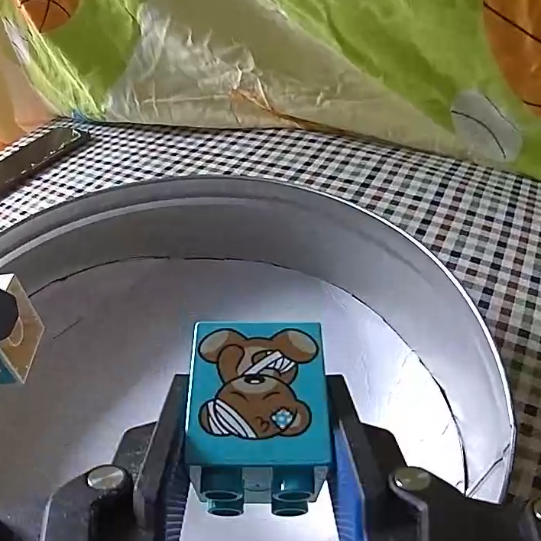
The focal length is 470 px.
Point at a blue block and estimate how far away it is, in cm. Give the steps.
Position in the image: (259, 408)
Opposite edges: (187, 418), (329, 419)
Apparent span = sqrt((329 - 187)**2 + (419 - 418)**2) = 142 px
Real span ~ 3.1 cm
Distance from the camera = focal length * real span / apparent span = 470 * 3.1 / 142 = 10.3 cm
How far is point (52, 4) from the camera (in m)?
0.41
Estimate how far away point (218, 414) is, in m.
0.10
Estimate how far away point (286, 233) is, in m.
0.26
